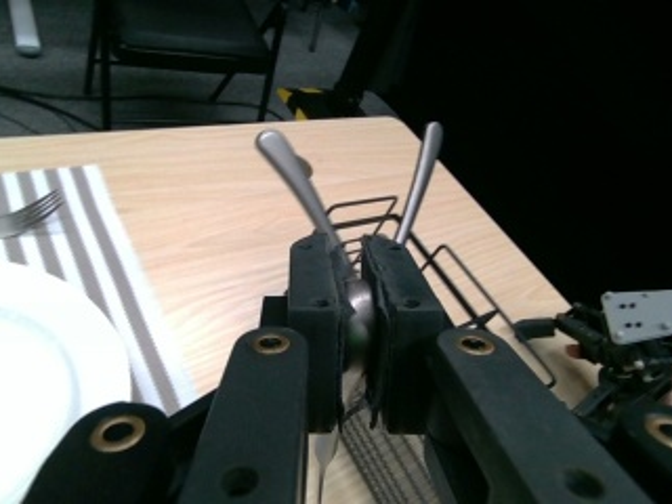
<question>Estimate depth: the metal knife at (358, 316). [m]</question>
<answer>0.093 m</answer>
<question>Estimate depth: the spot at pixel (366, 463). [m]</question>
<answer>0.344 m</answer>
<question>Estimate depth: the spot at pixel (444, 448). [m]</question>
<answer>0.076 m</answer>
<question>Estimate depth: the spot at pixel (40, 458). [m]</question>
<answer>0.265 m</answer>
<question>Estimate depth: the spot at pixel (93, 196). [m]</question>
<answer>0.414 m</answer>
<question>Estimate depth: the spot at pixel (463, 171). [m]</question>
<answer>1.592 m</answer>
